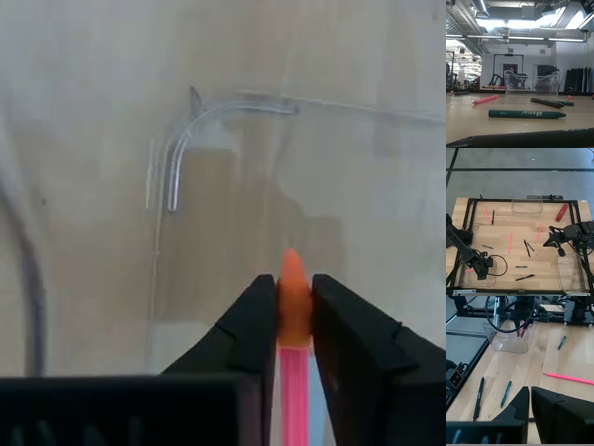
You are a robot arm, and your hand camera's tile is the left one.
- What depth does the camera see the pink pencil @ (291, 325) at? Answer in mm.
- 94 mm
